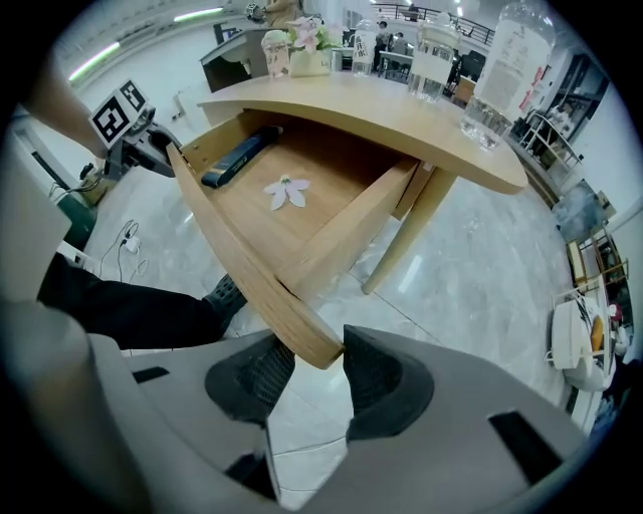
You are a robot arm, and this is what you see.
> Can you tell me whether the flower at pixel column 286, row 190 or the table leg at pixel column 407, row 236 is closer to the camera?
flower
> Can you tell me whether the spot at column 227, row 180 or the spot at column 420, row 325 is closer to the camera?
spot at column 227, row 180
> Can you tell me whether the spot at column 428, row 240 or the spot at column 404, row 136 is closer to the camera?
spot at column 404, row 136
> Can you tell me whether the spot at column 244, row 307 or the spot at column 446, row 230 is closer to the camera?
spot at column 244, row 307
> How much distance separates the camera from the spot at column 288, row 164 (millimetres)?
232
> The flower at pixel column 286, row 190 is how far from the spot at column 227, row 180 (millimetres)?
115
